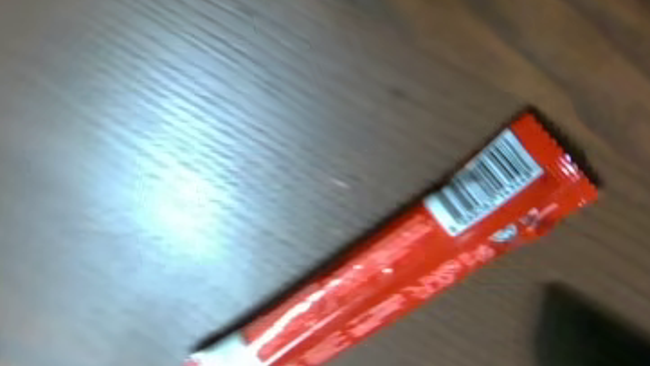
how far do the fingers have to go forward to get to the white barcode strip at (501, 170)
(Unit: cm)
approximately 8.4 centimetres
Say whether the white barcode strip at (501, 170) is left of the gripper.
no
